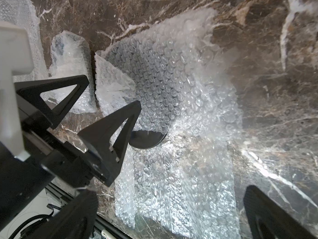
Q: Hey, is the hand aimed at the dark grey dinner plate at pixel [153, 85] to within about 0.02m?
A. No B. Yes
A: A.
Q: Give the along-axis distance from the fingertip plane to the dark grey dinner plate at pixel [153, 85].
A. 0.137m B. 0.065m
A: A.
